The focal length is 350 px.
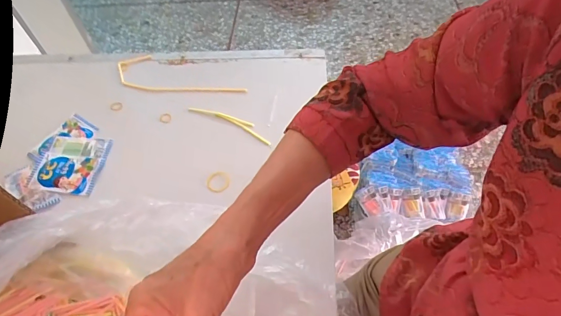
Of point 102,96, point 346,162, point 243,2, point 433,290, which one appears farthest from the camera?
point 243,2

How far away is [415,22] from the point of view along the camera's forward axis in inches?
80.83

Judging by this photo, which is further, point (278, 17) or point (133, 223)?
point (278, 17)

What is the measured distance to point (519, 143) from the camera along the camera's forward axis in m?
0.22

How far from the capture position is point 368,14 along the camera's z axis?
2190 mm

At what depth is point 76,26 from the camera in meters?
1.50

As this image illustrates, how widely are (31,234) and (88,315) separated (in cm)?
16.4

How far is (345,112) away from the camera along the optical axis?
0.33 m

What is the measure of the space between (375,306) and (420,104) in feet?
1.07

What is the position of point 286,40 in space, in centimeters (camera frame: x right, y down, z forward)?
(3.3, -67.6, 202.2)

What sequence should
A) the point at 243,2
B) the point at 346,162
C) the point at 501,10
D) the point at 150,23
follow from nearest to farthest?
the point at 501,10 < the point at 346,162 < the point at 150,23 < the point at 243,2

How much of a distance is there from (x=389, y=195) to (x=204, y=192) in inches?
27.92

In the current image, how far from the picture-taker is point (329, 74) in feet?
5.79

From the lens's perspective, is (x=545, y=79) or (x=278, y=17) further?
(x=278, y=17)

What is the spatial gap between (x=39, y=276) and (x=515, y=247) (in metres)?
0.49

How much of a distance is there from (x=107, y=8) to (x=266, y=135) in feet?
6.61

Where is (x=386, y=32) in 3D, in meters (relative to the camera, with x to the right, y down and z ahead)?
(0.608, -0.724, 2.023)

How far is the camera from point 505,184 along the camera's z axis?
0.24m

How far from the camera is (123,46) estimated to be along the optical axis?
190.1 cm

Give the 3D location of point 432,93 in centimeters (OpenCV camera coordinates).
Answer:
(12.3, -5.2, 28.5)

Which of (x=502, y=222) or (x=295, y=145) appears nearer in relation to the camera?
(x=502, y=222)

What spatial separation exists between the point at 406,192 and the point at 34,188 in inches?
36.71

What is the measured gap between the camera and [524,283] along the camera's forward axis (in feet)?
0.80
